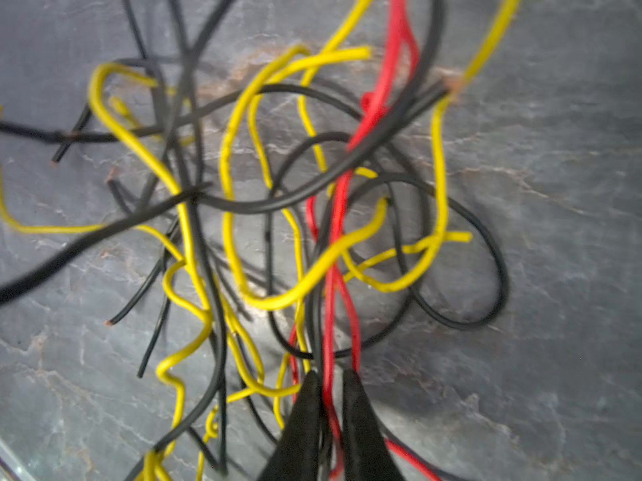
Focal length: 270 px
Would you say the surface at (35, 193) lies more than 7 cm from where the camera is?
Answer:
Yes
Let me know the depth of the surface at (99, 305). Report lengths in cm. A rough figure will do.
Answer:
16 cm
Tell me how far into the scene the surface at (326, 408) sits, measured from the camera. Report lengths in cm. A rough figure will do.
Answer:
8 cm
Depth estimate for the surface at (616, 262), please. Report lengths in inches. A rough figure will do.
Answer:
3 in
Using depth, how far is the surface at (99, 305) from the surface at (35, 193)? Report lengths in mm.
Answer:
80 mm
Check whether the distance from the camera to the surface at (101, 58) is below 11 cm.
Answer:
No
